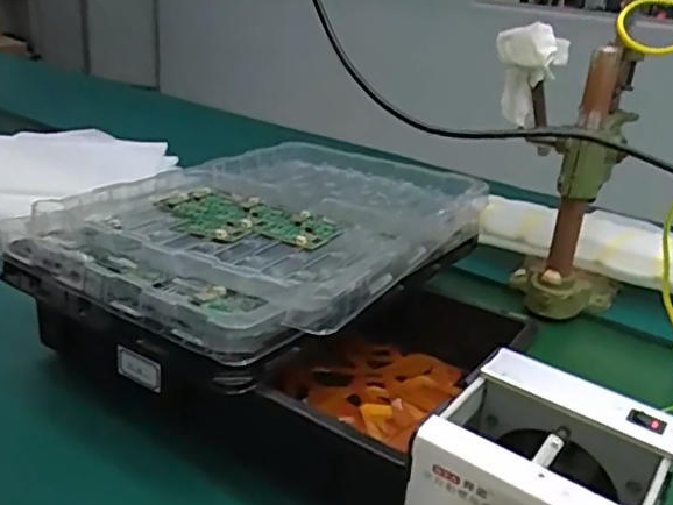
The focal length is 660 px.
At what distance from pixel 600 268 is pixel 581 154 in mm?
197

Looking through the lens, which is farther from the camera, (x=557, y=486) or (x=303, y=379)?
(x=303, y=379)

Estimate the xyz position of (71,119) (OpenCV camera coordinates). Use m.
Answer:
(-0.749, -0.377, 1.875)

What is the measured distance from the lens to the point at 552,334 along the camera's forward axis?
0.824 m

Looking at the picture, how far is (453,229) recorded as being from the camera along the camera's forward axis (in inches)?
30.52

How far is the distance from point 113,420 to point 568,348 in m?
0.533

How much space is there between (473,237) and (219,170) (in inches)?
13.14

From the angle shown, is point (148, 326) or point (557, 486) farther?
point (148, 326)

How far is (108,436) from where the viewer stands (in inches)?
24.69

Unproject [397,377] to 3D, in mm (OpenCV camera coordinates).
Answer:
(63, 129, 685)

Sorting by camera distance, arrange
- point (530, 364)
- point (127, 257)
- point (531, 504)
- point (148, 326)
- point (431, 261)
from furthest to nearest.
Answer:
point (431, 261) → point (127, 257) → point (148, 326) → point (530, 364) → point (531, 504)

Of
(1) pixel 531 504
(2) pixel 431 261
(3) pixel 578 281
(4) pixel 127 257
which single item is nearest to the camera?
(1) pixel 531 504

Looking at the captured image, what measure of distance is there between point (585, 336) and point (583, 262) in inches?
3.88

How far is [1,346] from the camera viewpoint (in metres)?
0.721

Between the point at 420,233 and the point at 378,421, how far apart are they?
0.213m

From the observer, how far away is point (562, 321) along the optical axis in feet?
2.749

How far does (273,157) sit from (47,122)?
1.237m

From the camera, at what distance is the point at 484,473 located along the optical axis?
357 mm

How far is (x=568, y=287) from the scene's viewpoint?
2.674 feet

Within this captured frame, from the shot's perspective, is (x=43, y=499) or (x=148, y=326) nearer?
(x=148, y=326)

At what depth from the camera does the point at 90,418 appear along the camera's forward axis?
63.9 centimetres

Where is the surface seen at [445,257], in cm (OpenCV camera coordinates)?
(12.7, 0.6, 77.3)

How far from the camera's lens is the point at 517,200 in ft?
3.239
